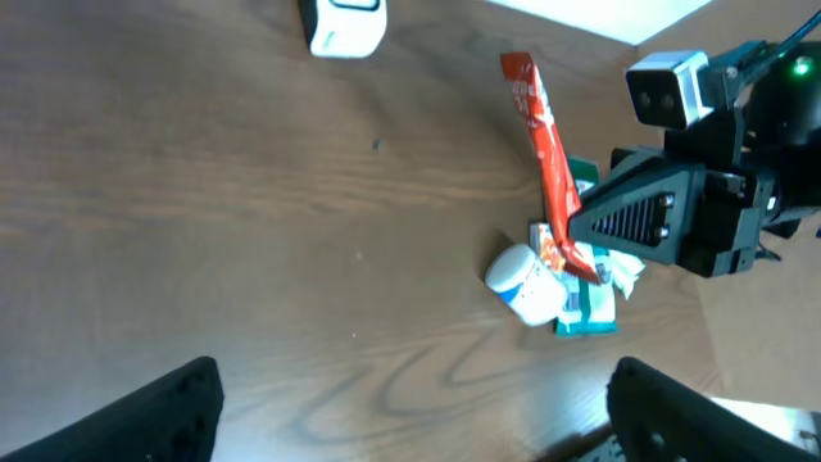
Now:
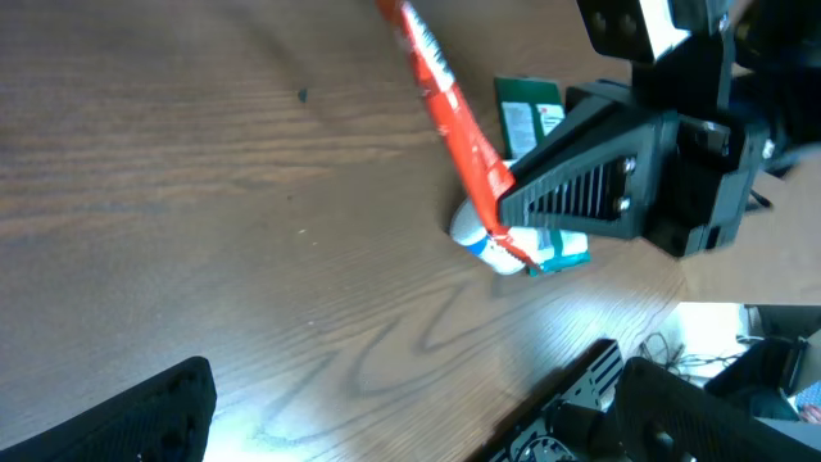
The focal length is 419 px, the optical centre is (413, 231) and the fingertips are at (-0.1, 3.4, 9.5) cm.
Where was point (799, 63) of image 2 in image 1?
[788, 141]
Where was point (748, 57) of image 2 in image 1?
[748, 138]
